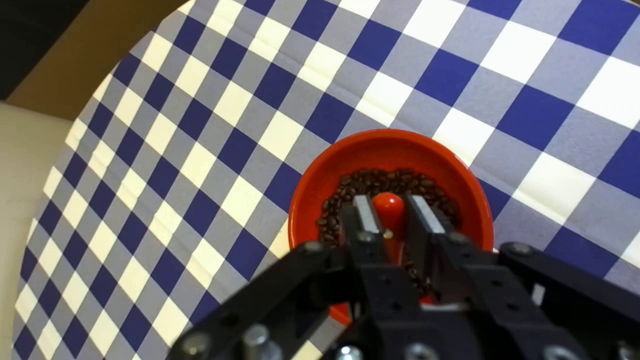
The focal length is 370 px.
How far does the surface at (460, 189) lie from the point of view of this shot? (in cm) 29.4
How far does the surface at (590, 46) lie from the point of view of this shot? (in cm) 29.1
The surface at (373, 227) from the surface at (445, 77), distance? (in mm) 246
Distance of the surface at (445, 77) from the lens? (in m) 0.336
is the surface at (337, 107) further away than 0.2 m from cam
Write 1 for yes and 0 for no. 1
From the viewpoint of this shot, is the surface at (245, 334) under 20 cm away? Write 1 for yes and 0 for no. 1
